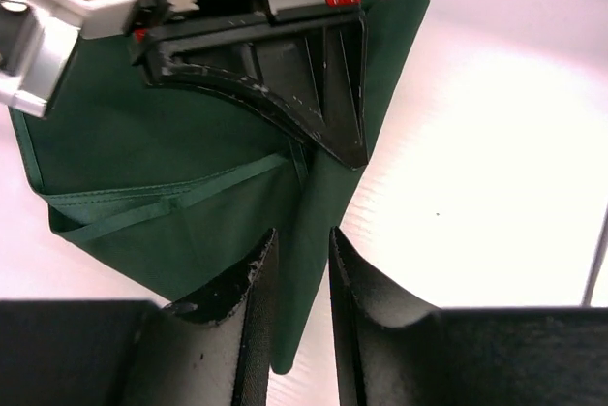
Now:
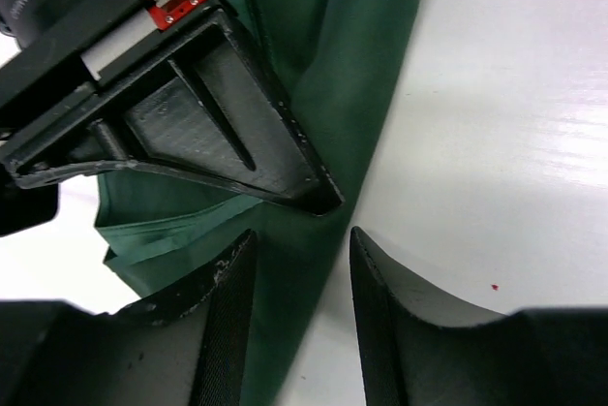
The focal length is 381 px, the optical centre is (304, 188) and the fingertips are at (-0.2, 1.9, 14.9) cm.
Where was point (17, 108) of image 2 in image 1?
[206, 3]
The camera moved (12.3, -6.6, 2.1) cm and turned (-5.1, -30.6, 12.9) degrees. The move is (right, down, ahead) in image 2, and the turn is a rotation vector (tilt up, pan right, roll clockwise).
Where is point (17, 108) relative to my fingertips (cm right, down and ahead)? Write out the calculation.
Same point in image 1: (206, 3)
Lens distortion: small
Corrected for the turn = (206, 3) rotated by (5.1, 30.6, -12.9) degrees = (368, -32)
Disparity in x = 368 - 17 = 351 px
Pixels from centre = 368 - 304 = 64 px
Depth = (focal length * move right - pixels from centre * move ahead) / disparity = (381 * 12.3 - 64 * 2.1) / 351 = (4686.3 - 134.4) / 351 = 4551.9 / 351 = 13.0 cm
Right of the camera = (x - centre x) * depth / focal length = (17 - 304) * 13.0 / 381 = -9.8 cm
Down from the camera = (y - centre y) * depth / focal length = (108 - 188) * 13.0 / 381 = -2.7 cm
Offset = (right, down, depth) - fingertips = (-9.8, -2.7, 13.0) - (-0.2, 1.9, 14.9) = (-9.6, -4.6, -1.9) cm
Between the fingers? no
